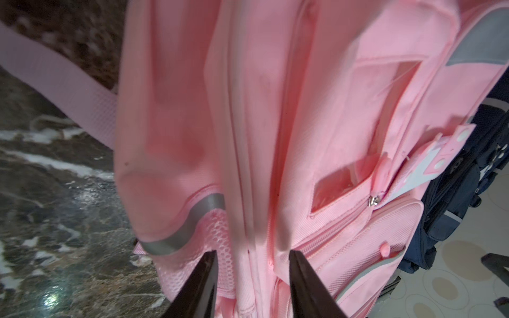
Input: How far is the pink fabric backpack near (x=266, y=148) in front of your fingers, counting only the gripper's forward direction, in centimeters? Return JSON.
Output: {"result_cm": 1.9}
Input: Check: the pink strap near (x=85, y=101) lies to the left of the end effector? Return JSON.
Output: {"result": true}
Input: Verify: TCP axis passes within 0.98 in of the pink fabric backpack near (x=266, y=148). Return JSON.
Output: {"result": false}
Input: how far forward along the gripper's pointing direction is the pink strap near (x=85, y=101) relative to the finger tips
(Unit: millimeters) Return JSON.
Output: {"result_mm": 31}
